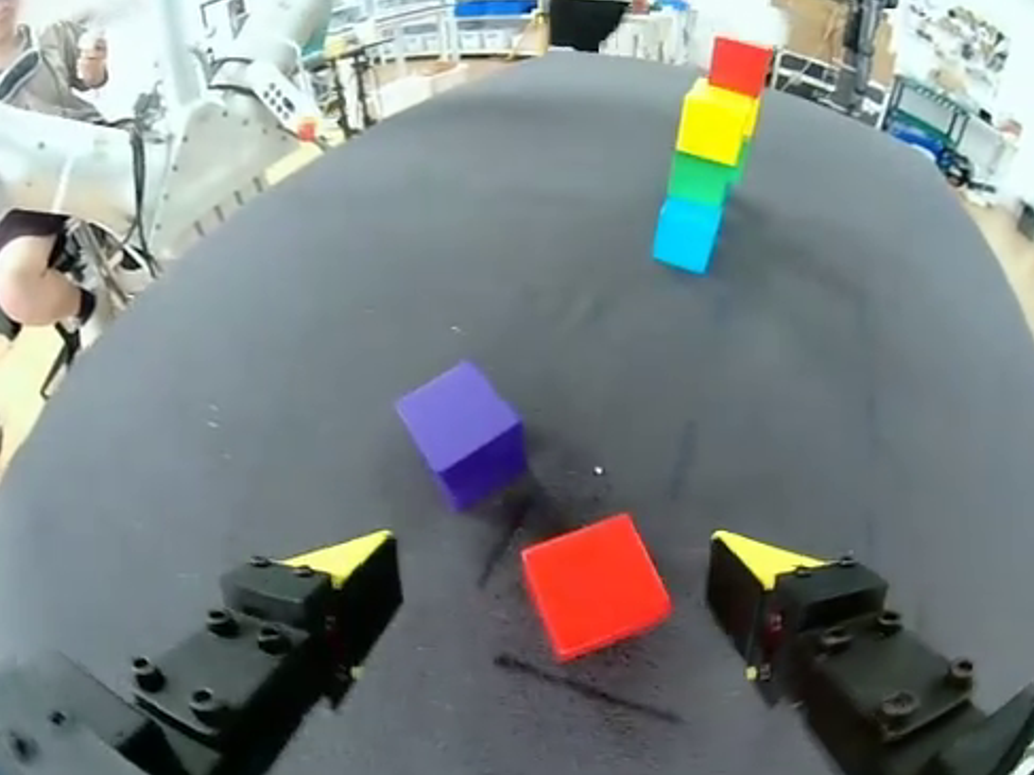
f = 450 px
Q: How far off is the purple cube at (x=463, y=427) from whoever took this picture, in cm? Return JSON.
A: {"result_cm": 13.0}
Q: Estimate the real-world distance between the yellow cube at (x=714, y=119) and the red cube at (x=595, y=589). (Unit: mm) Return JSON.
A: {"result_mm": 200}
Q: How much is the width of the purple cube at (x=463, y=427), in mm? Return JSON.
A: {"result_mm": 29}
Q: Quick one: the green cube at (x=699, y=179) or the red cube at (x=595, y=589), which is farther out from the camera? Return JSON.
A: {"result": "green cube"}
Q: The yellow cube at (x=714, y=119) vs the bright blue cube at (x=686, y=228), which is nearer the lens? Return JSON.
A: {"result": "yellow cube"}
